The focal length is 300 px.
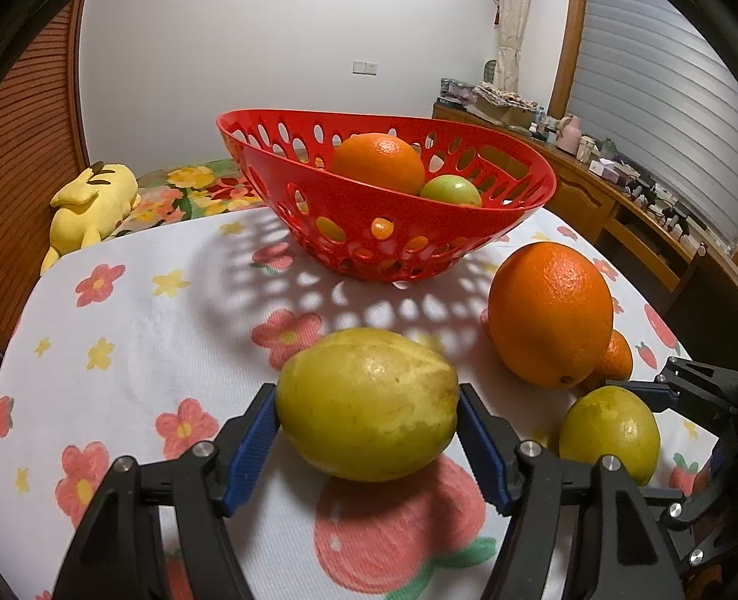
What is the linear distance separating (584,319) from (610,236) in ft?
4.921

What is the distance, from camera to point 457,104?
1.749 m

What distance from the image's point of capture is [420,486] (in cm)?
11.6

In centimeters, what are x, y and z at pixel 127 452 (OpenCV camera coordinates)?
(-12.1, 7.5, 9.8)

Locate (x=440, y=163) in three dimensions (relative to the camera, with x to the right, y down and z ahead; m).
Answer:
(0.076, -0.145, 0.290)

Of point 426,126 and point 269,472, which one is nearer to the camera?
point 269,472

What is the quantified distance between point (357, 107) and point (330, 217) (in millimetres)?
2105

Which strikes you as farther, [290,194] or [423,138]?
[423,138]

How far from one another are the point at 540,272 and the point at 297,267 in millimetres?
162

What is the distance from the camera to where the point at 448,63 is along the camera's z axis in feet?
5.545

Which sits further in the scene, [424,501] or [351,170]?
[351,170]

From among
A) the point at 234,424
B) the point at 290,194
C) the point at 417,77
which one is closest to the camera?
the point at 234,424

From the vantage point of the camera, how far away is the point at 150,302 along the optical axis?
6.73 inches

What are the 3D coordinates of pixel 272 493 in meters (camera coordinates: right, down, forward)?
(-0.042, 0.083, 0.105)

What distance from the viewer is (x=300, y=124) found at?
0.250m

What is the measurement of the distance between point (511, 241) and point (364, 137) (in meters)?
0.186

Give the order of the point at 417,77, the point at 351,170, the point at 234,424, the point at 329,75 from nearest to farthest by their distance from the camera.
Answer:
the point at 234,424
the point at 351,170
the point at 329,75
the point at 417,77

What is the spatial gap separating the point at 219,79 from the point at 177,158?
590mm

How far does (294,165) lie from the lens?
0.372 feet

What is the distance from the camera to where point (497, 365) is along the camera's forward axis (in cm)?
17.3

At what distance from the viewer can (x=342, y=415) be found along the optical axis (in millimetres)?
86

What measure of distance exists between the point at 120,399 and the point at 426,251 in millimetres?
191

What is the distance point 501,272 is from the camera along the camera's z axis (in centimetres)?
14.6
